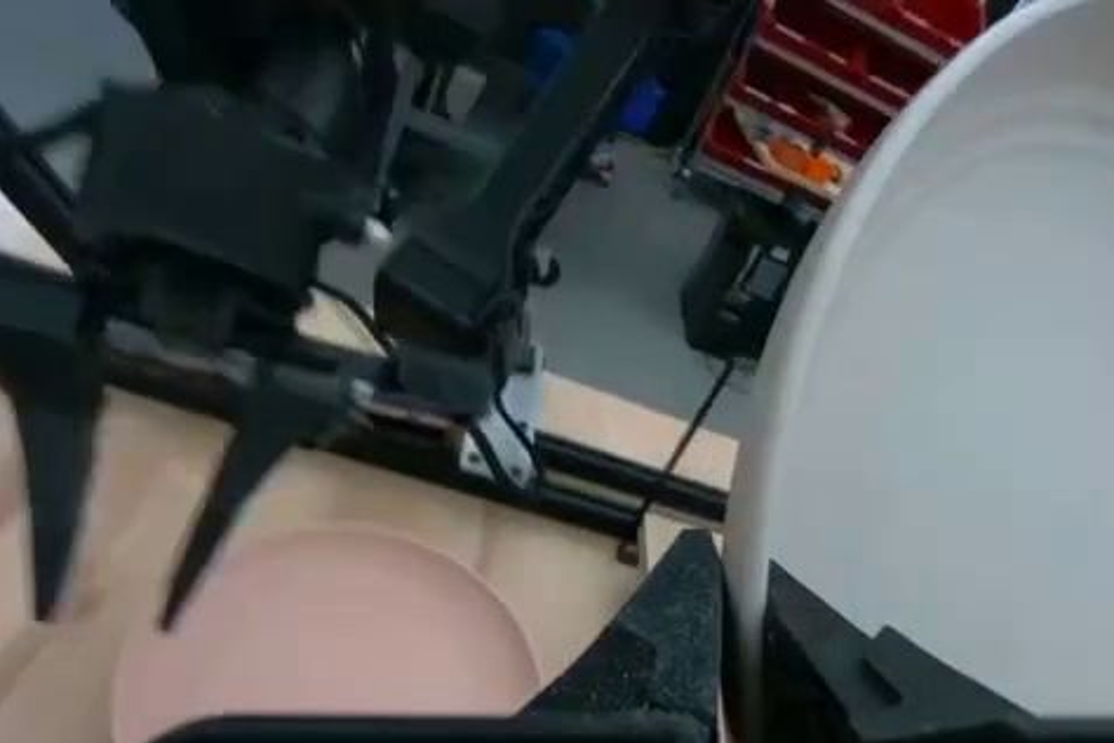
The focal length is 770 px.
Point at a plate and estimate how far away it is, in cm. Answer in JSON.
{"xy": [341, 624], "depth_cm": 40.4}
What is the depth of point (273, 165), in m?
0.19
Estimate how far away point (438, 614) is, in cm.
43.4
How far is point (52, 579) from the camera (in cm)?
19.8
